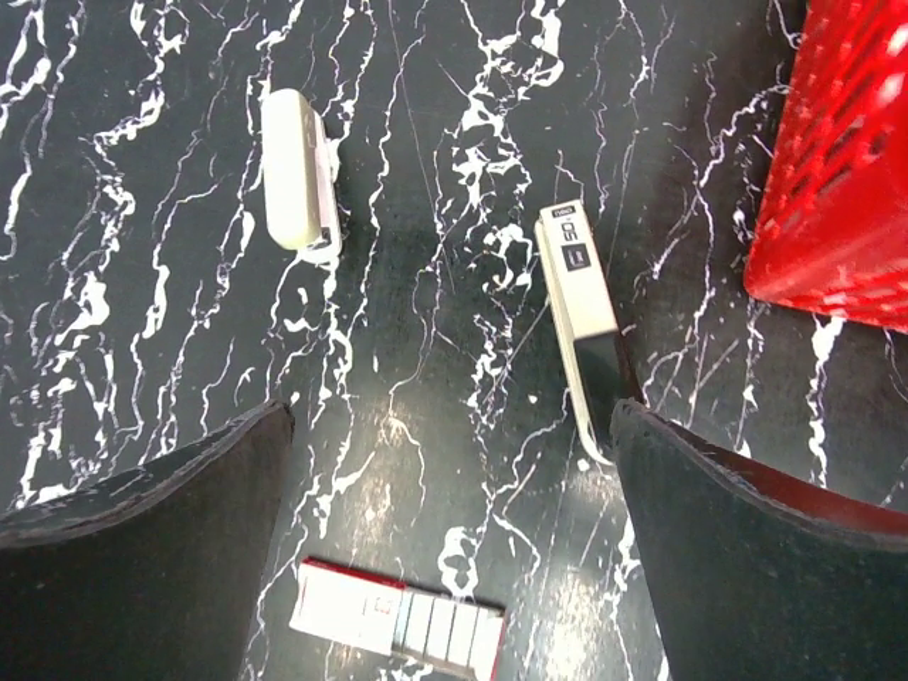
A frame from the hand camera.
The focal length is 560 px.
| lateral correction for the flat red-and-white cardboard box at pixel (399, 622) | Left. |
| the black underside at pixel (602, 369) offset from gripper (L/R) | 0.074 m right. |
| gripper advance to level with the flat red-and-white cardboard box at pixel (399, 622) | 0.007 m. |
| the black underside at pixel (602, 369) forward offset from the fingertips along the gripper's pointing direction | 0.090 m. |
